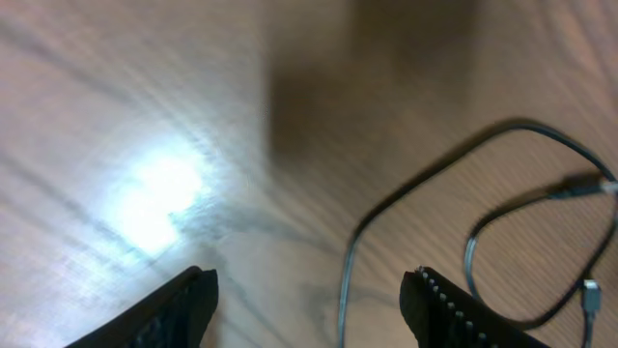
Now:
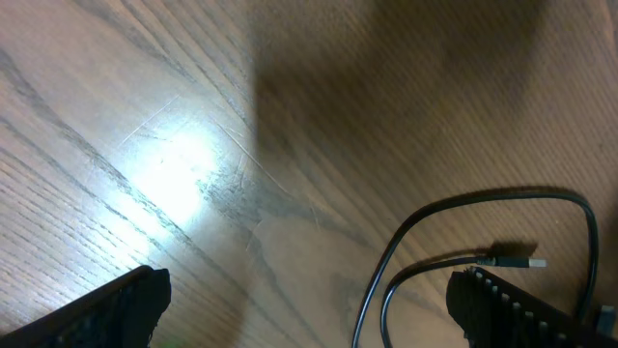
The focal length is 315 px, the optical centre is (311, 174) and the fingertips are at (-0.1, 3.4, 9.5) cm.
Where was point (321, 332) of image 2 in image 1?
[297, 342]
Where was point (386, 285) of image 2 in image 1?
[358, 290]
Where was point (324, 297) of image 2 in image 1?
[296, 307]
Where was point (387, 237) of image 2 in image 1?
[347, 239]
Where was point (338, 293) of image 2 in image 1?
[310, 302]
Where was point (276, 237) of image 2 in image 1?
[241, 252]
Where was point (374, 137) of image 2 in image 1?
[325, 145]
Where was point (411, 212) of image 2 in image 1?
[367, 211]
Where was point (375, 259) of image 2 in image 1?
[340, 264]
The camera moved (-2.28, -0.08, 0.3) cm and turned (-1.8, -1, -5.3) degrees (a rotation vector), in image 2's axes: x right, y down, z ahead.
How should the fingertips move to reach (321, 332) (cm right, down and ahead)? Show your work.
Match in image 1: (297, 342)
Lens distortion: small
With the camera's turn undone = (297, 342) rotated by (1.8, 1, 5.3) degrees = (288, 328)
Disparity in x = 288 − 321 = -33 px
Pixels from centre = 288 − 311 = -23 px
Depth = (focal length × move right − pixels from centre × move ahead) ÷ disparity = (315 × (-2.28) − (-23) × 0.3) ÷ (-33) = (-718.2 − (-6.9)) ÷ (-33) = -711.3 ÷ (-33) = 21.6 cm
Right of the camera = (x − centre x) × depth ÷ focal length = (321 − 311) × 21.6 ÷ 315 = 0.7 cm
Down from the camera = (y − centre y) × depth ÷ focal length = (332 − 174) × 21.6 ÷ 315 = 10.8 cm
Offset = (right, down, depth) − fingertips = (0.7, 10.8, 21.6) − (-0.1, 3.4, 9.5) = (0.8, 7.4, 12.1) cm
Would the fingertips close on that exact spot? no
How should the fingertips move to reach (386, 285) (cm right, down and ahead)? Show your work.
Match in image 1: (358, 290)
Lens distortion: small
With the camera's turn undone = (358, 290) rotated by (1.8, 1, 5.3) degrees = (353, 283)
Disparity in x = 353 − 386 = -33 px
Pixels from centre = 353 − 311 = 42 px
Depth = (focal length × move right − pixels from centre × move ahead) ÷ disparity = (315 × (-2.28) − 42 × 0.3) ÷ (-33) = (-718.2 − 12.6) ÷ (-33) = -730.8 ÷ (-33) = 22.1 cm
Right of the camera = (x − centre x) × depth ÷ focal length = (386 − 311) × 22.1 ÷ 315 = 5.3 cm
Down from the camera = (y − centre y) × depth ÷ focal length = (285 − 174) × 22.1 ÷ 315 = 7.8 cm
Offset = (right, down, depth) − fingertips = (5.3, 7.8, 22.1) − (-0.1, 3.4, 9.5) = (5.4, 4.4, 12.6) cm
Would the fingertips close on that exact spot? no
